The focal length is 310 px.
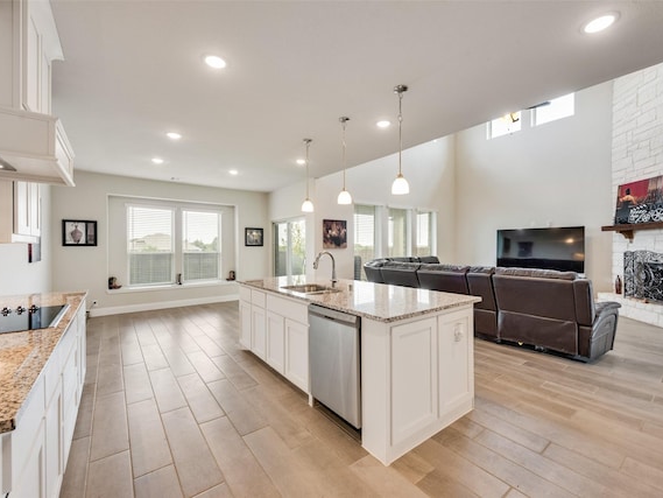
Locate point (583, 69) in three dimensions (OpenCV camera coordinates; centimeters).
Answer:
(193, -138, 233)

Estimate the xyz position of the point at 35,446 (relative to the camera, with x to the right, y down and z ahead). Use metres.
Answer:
(-1.13, 0.75, 1.20)

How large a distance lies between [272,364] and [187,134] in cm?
287

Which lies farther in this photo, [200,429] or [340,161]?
[340,161]

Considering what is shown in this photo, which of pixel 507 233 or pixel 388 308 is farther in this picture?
pixel 507 233

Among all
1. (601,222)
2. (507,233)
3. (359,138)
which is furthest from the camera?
(507,233)

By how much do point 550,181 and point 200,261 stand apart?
26.9 feet

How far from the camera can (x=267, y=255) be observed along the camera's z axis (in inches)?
303

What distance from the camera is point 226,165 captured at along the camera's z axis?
16.9 feet

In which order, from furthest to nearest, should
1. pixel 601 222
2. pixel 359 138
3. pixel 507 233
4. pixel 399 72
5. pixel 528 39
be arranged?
pixel 507 233, pixel 601 222, pixel 359 138, pixel 399 72, pixel 528 39

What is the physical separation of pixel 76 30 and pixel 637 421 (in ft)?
15.2

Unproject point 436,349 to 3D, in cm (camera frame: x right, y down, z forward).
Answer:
(73, 70, 213)

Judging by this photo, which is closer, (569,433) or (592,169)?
(569,433)

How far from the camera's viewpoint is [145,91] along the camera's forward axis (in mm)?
2717

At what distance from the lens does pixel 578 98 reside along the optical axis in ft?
21.4

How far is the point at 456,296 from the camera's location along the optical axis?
2433 mm

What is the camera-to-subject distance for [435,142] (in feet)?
27.8

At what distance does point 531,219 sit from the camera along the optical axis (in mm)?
7298

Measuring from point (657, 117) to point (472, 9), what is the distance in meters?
5.62

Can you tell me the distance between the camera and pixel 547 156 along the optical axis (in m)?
7.06

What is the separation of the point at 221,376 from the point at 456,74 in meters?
3.45

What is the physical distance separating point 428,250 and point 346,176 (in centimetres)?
347

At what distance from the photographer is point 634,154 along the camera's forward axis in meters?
5.44
